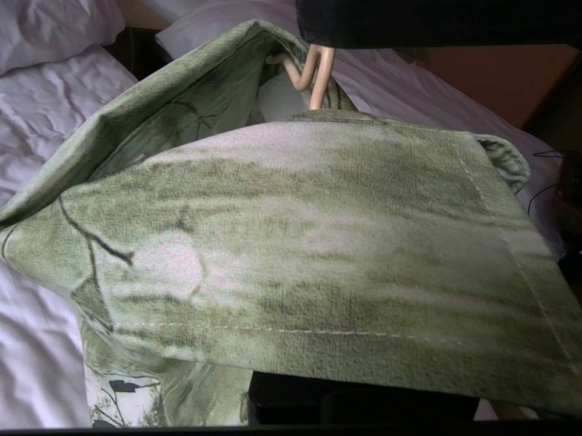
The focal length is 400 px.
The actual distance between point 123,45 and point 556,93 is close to 2.28 meters.
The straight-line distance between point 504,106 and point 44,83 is 2.30 meters.
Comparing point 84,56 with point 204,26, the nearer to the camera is point 84,56.
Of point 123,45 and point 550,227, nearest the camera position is point 550,227.
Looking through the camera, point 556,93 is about 2.21 meters away.
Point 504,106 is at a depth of 2.25 meters.
